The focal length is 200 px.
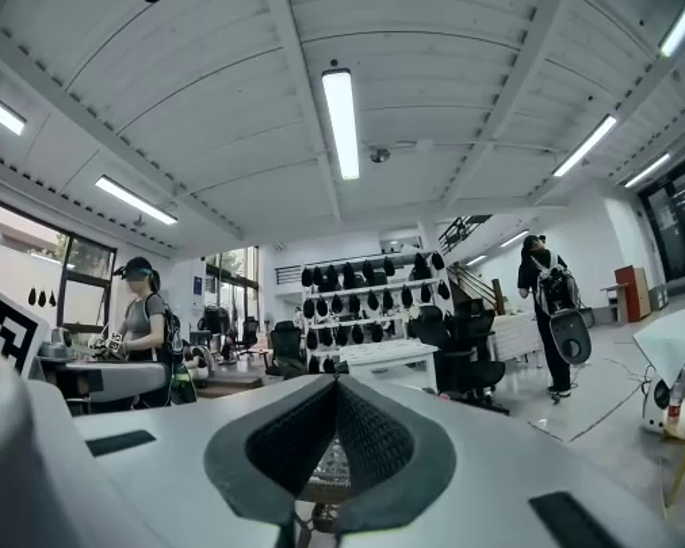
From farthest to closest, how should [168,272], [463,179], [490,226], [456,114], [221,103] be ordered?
[490,226], [168,272], [463,179], [456,114], [221,103]

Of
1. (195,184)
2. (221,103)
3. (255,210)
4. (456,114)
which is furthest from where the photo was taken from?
(255,210)

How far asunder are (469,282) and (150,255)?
7.966m

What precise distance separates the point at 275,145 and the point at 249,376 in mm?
3507

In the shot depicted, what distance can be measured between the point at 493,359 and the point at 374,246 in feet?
14.052

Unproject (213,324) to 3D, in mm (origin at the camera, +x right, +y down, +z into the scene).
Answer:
(-3337, 1297, 4681)

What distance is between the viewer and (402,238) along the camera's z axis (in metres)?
6.208

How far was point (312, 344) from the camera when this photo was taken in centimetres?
257.7

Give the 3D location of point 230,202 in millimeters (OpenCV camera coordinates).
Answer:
(-1663, -1080, 2744)

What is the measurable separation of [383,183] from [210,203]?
258.8cm

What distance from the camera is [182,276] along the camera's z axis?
13.513ft

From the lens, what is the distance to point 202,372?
9.375 ft

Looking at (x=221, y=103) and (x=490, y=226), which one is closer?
(x=221, y=103)

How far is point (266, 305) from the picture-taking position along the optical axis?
561.2 cm

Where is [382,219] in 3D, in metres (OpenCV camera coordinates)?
(0.683, -0.924, 3.410)

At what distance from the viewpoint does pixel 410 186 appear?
2906 mm

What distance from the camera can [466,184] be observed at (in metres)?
2.594

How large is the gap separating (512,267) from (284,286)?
6.242m

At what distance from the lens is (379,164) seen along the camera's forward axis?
240.1cm

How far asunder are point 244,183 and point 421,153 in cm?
228.7

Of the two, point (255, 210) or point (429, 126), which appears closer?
point (429, 126)

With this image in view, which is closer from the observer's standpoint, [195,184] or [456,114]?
[456,114]

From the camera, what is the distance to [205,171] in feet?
6.643
